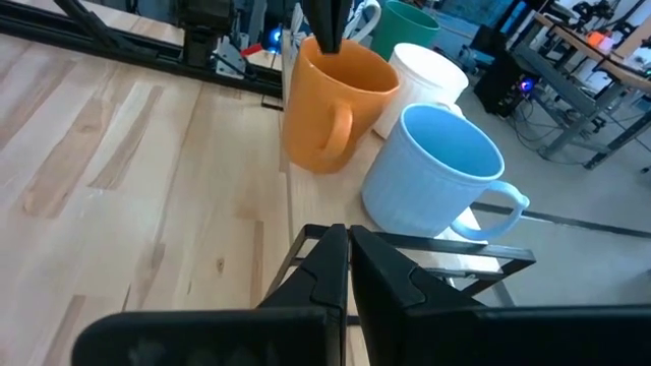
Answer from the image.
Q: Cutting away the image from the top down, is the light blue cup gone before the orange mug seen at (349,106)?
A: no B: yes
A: A
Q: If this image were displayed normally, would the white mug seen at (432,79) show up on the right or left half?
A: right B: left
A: A
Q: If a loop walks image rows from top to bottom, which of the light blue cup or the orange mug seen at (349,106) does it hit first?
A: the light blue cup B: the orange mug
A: B
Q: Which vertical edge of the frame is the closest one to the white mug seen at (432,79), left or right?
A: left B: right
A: B
